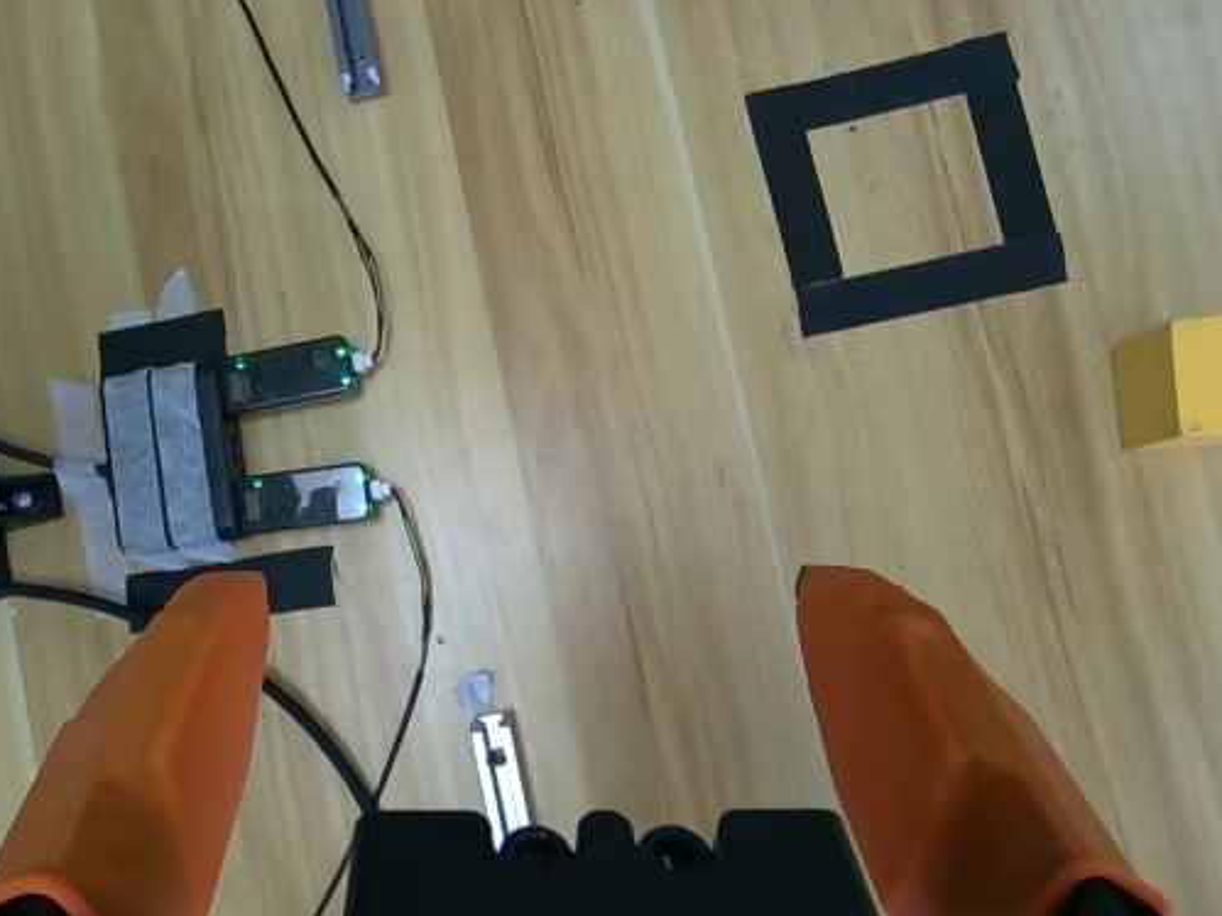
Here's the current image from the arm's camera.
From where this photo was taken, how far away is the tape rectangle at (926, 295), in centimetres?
37.2

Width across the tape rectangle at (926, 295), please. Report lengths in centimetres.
10.3

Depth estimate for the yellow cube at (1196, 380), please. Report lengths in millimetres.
325

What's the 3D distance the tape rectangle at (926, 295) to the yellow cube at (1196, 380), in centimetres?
9.5

